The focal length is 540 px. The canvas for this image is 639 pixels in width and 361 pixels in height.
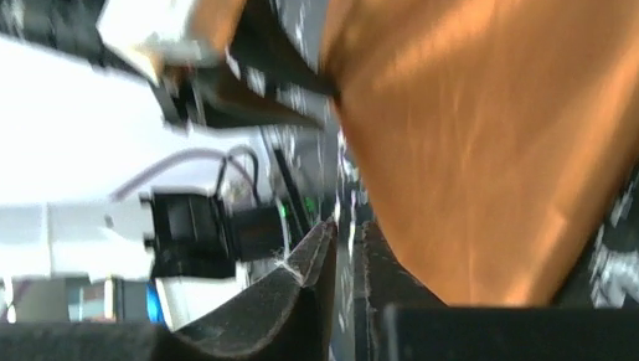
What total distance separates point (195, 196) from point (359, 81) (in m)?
0.27

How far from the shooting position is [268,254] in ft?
1.82

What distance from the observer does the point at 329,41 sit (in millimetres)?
357

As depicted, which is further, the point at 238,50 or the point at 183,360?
the point at 238,50

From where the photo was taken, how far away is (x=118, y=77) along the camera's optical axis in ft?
2.35

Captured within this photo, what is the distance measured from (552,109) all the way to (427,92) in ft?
0.28

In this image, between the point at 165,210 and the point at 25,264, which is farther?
the point at 165,210

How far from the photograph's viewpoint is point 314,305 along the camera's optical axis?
0.09 m

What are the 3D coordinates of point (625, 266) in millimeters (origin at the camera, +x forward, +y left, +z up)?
(144, -86, -24)

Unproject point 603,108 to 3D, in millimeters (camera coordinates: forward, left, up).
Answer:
(134, -74, 19)

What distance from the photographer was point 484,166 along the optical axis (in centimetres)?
20.6

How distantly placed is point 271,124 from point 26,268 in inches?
10.60

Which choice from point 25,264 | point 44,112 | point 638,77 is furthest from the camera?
point 44,112

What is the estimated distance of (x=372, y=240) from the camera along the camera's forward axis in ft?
0.40

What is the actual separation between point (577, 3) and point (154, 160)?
29.87 inches

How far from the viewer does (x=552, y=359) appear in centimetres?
3.1

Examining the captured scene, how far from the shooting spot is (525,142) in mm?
179

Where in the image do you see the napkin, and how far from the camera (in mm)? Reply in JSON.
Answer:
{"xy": [513, 76], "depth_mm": 180}
